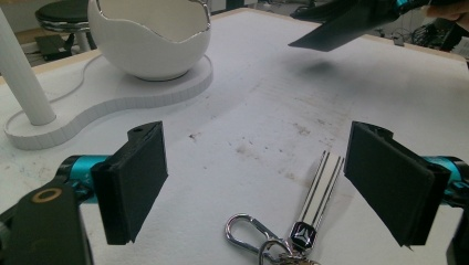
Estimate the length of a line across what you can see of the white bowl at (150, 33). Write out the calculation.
Physical size ≈ 12.0 cm
Edge pixels: (94, 40), (208, 40)
Size in the image = 208 - 94 = 114 px
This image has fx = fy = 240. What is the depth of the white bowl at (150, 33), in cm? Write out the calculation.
Depth = focal length × physical size / size in the image = 240 × 12.0 / 114 = 25.3 cm
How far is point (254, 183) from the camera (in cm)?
19.9
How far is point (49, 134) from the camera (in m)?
0.21
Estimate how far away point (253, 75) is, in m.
0.35
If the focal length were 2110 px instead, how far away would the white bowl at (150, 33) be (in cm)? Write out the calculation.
Depth = focal length × physical size / size in the image = 2110 × 12.0 / 114 = 222.1 cm
